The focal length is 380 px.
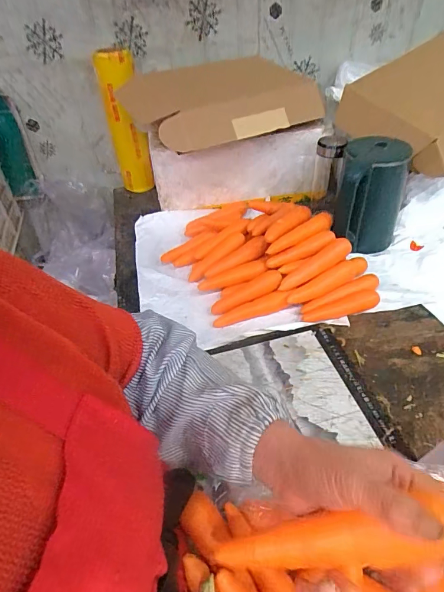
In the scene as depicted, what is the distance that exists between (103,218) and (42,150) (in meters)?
0.254

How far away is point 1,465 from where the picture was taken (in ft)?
0.633

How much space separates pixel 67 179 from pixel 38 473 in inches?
41.75

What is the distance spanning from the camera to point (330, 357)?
64.8 centimetres

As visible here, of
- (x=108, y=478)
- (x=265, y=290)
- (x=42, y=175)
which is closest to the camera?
(x=108, y=478)

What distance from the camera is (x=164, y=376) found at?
375 millimetres

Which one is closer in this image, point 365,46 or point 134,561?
point 134,561

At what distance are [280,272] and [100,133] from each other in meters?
0.695

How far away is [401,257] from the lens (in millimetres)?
825

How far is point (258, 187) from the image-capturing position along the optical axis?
1004 millimetres

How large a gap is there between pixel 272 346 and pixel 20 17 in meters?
0.949

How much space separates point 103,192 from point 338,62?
2.650 ft

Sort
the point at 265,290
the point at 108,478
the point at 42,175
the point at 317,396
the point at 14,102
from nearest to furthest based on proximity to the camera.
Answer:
the point at 108,478, the point at 317,396, the point at 265,290, the point at 14,102, the point at 42,175

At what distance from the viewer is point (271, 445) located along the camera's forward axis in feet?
0.992

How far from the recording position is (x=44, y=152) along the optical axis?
1.096m

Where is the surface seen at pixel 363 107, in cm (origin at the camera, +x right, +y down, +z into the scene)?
(34.5, -45.8, 91.9)

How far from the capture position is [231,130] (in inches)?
31.33

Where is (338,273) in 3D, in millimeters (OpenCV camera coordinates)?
(225, -44, 735)

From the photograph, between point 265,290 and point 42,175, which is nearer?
point 265,290

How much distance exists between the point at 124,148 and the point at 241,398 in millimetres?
953

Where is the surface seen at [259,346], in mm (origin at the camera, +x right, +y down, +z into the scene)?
(67, 90, 674)

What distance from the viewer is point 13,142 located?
103.4cm

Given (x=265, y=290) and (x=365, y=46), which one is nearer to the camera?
(x=265, y=290)
